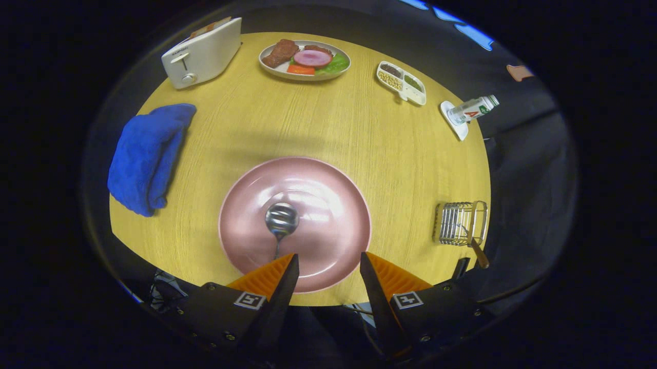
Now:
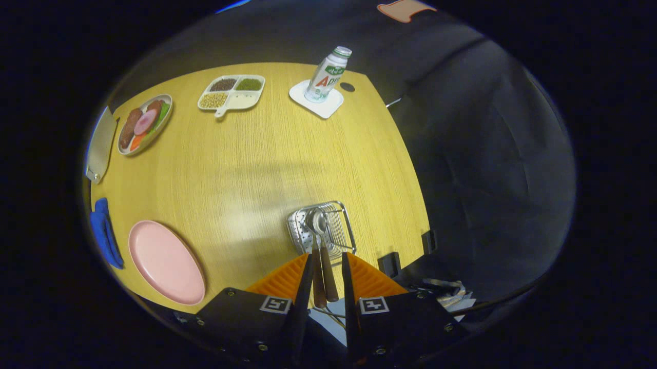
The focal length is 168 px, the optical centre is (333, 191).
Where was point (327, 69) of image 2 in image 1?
[480, 107]
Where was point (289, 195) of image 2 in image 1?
[440, 189]
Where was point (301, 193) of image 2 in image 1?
[446, 191]
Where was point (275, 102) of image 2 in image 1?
[432, 109]
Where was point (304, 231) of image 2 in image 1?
[450, 223]
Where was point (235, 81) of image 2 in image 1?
[400, 73]
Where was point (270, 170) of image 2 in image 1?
[434, 165]
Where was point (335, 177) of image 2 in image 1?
[461, 188]
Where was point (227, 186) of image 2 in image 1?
[406, 163]
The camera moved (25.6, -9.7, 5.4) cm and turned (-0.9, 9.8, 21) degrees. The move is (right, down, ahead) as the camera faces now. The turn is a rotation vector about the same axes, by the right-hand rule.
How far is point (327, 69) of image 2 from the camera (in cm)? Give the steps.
Same point in image 1: (480, 107)
Lens distortion: too large to triangulate
Depth by eye ≈ 27.8 cm
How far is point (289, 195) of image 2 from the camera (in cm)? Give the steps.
Same point in image 1: (440, 189)
Lens distortion: too large to triangulate
Depth by eye ≈ 31.8 cm
